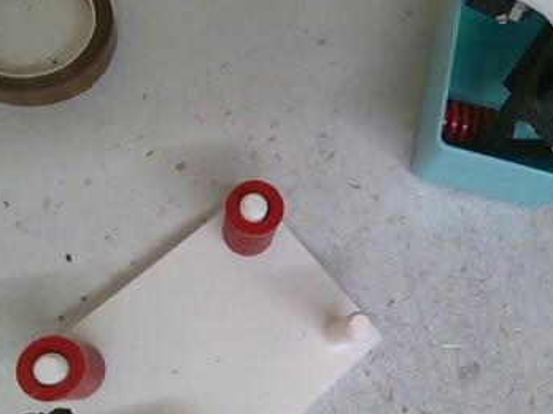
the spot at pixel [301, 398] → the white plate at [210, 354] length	58 mm.
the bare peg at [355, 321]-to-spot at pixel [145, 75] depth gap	62 mm.
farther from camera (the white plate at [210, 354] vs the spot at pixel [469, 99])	The spot at pixel [469, 99].
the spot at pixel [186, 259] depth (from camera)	368 mm.
